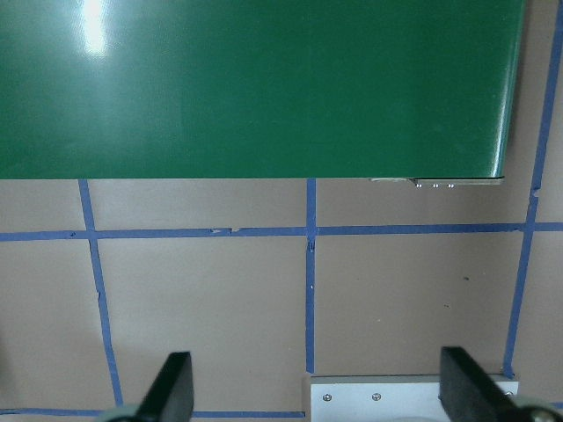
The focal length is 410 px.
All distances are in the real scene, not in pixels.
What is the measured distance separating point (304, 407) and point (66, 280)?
33.3cm

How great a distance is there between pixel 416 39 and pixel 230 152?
0.589ft

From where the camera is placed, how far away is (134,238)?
0.46 m

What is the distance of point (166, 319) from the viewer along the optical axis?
492mm

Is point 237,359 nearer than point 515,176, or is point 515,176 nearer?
point 515,176

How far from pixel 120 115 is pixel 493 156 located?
32.4cm

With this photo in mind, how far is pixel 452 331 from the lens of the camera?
48.9cm

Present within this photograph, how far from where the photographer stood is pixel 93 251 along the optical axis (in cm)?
46.7

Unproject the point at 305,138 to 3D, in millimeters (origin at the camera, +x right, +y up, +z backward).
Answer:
(19, 63, -354)

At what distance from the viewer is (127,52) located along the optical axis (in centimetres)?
33.8

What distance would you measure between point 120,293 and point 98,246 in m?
0.06

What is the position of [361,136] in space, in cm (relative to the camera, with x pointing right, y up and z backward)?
(6.7, 6.4, -35.2)

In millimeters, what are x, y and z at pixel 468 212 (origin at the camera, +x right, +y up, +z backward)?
(201, -1, -445)

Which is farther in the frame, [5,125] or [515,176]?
[515,176]

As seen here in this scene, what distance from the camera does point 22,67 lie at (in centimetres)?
34.1

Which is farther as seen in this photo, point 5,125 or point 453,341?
point 453,341

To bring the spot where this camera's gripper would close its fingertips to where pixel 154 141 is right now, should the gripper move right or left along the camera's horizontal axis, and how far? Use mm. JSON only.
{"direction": "left", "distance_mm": 124}

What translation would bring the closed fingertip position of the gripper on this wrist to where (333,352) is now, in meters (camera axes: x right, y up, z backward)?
(0.050, -0.115, -0.341)

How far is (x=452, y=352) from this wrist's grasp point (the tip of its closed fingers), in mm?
52

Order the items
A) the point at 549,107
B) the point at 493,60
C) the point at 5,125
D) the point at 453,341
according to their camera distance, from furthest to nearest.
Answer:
the point at 453,341
the point at 549,107
the point at 5,125
the point at 493,60

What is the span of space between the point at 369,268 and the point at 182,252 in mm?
213

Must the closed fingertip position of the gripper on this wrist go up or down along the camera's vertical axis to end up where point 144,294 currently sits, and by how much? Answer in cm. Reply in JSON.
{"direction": "down", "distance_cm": 4.1}

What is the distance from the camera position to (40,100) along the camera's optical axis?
1.145 feet

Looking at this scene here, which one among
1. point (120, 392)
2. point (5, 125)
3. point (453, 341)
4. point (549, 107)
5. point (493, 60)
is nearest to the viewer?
point (493, 60)

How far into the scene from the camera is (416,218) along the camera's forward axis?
448 millimetres

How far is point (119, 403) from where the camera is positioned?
1.743 feet

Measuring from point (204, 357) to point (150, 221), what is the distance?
18.4 cm
